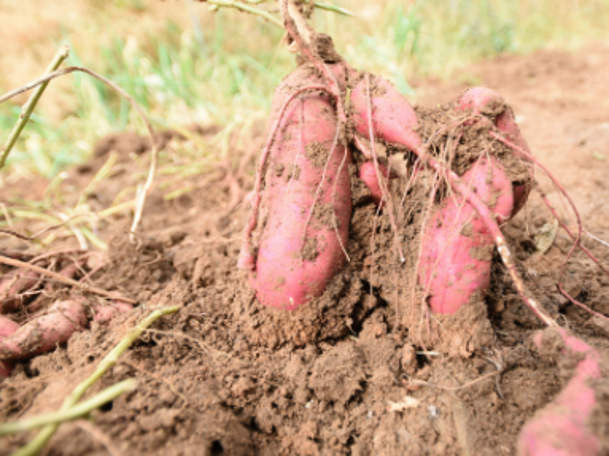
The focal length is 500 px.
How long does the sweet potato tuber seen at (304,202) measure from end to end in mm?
193

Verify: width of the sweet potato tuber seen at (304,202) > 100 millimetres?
Nope.

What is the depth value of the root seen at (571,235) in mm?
391

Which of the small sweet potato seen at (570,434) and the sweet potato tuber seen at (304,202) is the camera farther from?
sweet potato tuber

